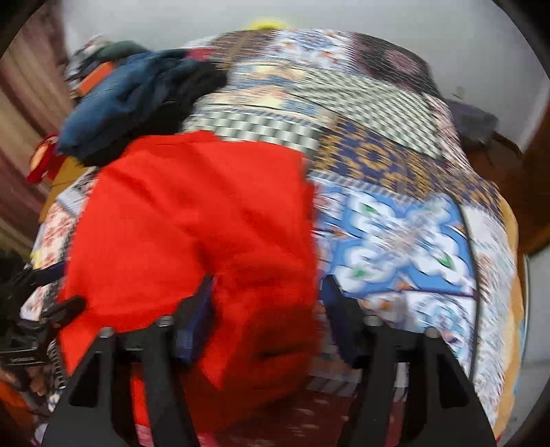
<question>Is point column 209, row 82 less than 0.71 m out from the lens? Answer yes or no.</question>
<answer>Yes.</answer>
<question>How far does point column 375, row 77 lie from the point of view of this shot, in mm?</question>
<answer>322 mm.</answer>
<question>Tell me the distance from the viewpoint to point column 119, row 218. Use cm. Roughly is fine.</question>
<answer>14 cm.</answer>
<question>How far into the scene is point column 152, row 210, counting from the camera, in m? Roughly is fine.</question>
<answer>0.14 m.</answer>
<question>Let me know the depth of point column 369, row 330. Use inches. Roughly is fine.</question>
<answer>3 in.</answer>
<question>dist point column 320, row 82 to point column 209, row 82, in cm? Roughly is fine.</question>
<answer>21 cm.</answer>
